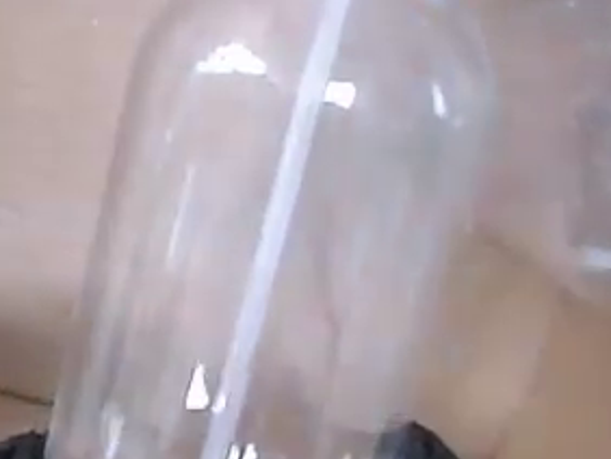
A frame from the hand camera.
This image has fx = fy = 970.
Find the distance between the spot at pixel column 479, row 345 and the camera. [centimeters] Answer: 19.8 centimeters from the camera.
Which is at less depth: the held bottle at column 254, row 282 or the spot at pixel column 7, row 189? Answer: The held bottle at column 254, row 282 is in front.
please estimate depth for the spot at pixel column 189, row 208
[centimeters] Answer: Depth: 12.0 centimeters.
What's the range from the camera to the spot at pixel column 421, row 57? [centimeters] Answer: It's about 12.3 centimeters away.
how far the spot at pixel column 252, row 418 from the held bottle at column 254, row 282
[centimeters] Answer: Roughly 1.7 centimeters.
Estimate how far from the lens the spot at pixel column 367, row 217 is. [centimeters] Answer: Around 12.2 centimeters.
